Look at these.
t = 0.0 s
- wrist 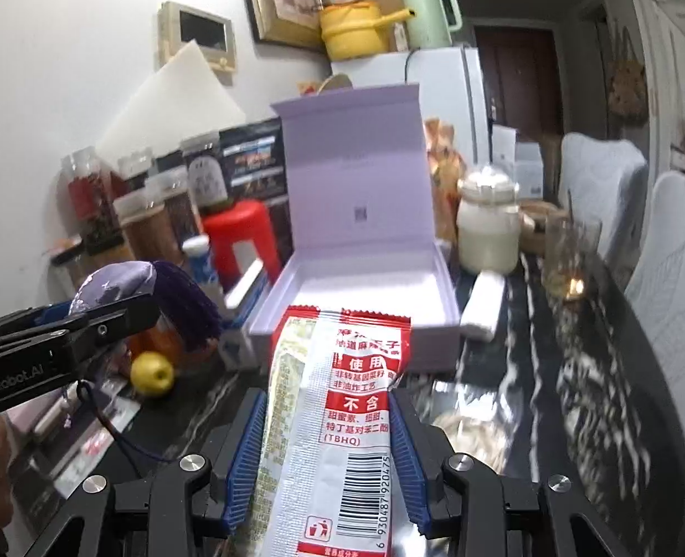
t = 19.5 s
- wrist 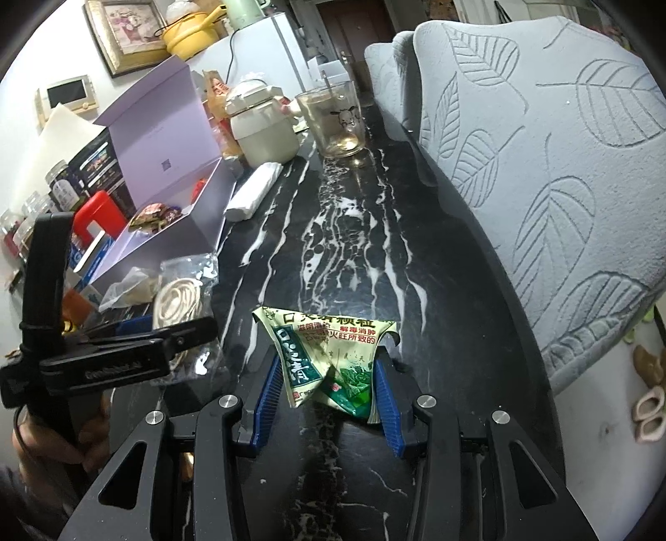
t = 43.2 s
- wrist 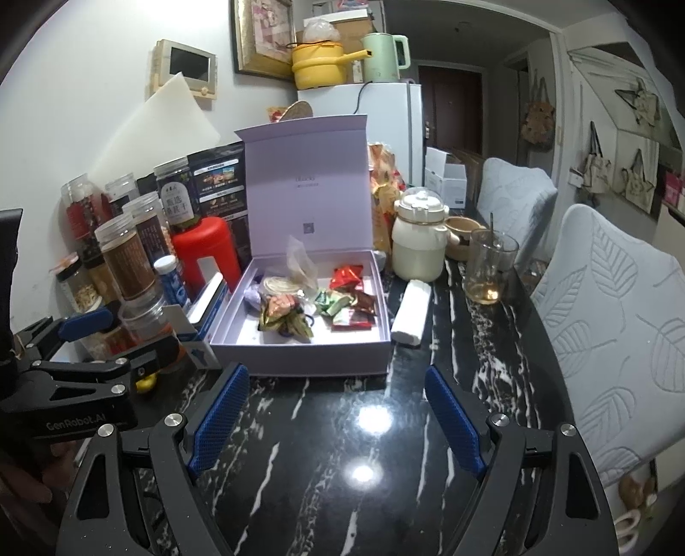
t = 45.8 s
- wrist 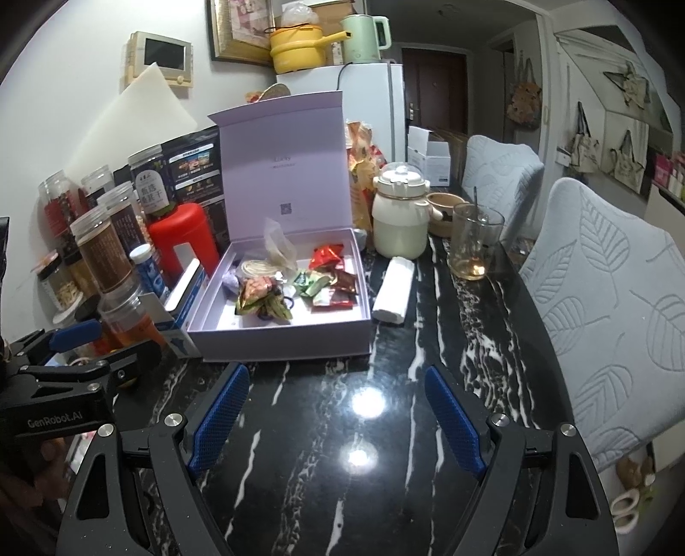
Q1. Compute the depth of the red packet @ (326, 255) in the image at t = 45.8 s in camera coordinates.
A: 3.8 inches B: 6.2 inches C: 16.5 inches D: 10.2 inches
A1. C: 16.5 inches

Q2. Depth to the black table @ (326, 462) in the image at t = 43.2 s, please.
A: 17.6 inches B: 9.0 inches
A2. B: 9.0 inches

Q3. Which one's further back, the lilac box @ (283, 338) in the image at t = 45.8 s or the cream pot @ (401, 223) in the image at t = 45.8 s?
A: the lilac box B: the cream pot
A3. B: the cream pot

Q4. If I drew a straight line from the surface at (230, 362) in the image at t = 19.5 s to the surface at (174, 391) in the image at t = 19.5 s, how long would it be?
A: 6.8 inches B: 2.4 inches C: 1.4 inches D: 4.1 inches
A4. B: 2.4 inches

